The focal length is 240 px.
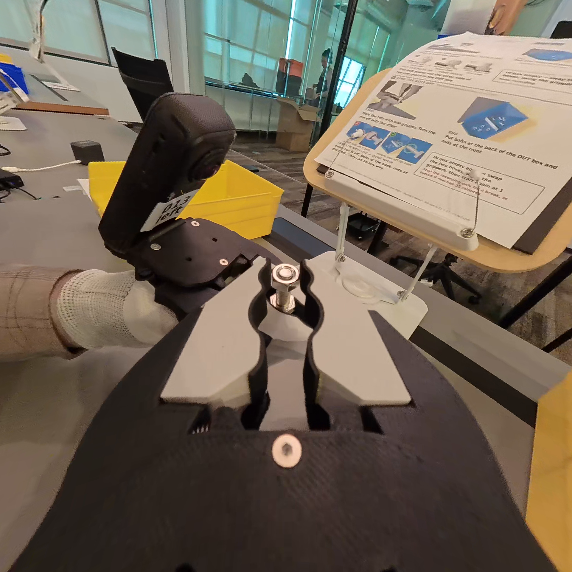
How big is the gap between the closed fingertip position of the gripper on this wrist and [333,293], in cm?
5.6

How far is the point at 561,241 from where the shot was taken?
240 millimetres

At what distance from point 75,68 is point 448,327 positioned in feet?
17.90

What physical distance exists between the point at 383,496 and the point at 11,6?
551.4 cm

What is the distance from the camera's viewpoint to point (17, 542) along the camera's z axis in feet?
0.52

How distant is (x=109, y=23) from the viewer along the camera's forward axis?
345.5cm

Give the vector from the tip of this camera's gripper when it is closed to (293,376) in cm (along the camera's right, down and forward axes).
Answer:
(0.8, 12.3, 13.5)

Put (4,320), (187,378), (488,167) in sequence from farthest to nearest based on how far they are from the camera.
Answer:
(488,167) → (4,320) → (187,378)

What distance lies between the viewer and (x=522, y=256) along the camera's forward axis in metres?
0.25

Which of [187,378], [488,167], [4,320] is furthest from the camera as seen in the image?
[488,167]

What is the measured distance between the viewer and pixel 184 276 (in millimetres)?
146

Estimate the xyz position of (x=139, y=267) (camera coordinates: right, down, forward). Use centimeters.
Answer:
(-8.9, -1.1, 14.5)

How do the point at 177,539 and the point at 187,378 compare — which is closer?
the point at 177,539

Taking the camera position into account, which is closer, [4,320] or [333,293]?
[333,293]

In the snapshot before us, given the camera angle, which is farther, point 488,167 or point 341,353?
point 488,167

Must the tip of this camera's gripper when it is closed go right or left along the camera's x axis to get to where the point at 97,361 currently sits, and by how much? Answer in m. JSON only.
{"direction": "left", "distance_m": 0.203}

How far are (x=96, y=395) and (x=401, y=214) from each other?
38.5 centimetres

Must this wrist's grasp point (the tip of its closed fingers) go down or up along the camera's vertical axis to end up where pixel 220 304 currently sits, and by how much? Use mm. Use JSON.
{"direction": "down", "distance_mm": 22}

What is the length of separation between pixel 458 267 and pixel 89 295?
2703 millimetres

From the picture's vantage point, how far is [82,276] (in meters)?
0.17

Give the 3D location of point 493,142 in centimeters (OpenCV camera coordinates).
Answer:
(25.1, -17.4, 29.0)

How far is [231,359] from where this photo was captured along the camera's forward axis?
0.242 ft

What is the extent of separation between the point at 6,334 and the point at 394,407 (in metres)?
0.25

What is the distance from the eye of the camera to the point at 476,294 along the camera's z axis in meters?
1.73

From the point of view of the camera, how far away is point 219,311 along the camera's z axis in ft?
0.30

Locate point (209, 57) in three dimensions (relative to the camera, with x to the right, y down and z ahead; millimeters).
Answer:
(-1356, -4047, 4242)

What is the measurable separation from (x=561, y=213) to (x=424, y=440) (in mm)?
332
